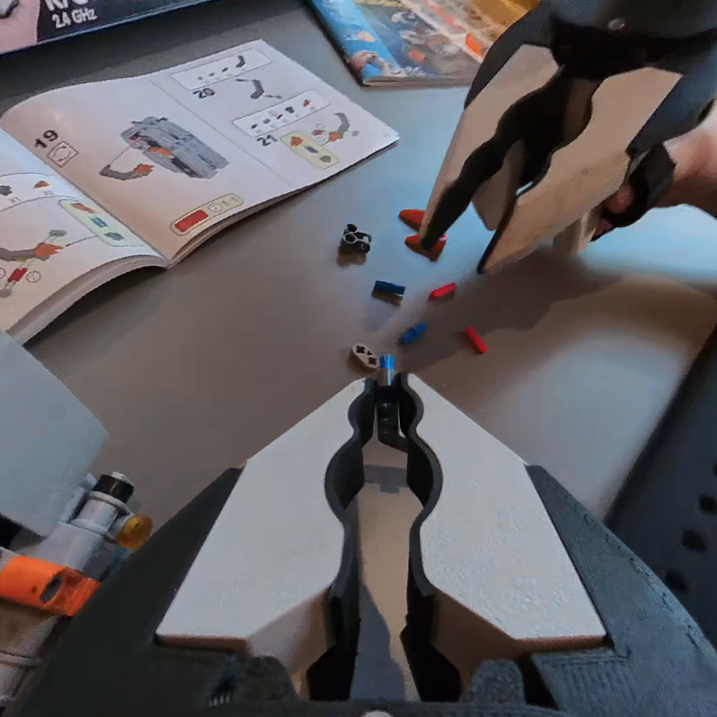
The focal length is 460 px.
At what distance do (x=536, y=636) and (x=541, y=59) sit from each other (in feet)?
0.749

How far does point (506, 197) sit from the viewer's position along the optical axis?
0.771 feet

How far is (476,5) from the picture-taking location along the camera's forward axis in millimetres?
469

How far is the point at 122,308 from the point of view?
0.214 meters

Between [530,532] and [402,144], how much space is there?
302 mm

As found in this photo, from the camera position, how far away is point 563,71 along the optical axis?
201 mm

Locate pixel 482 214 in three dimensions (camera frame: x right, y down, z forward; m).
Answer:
(0.062, -0.067, 0.231)

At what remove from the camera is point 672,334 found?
0.265m

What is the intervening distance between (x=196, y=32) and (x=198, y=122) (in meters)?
0.104

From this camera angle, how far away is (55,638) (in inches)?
3.53

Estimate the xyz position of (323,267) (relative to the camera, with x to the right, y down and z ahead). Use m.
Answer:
(-0.016, -0.044, 0.249)

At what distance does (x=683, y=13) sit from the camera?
18.9 cm

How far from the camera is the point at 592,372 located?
0.237 m

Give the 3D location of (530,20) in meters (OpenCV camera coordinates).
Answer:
(0.079, -0.147, 0.223)

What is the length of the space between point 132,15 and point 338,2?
17.5 cm

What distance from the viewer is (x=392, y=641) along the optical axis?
149 mm
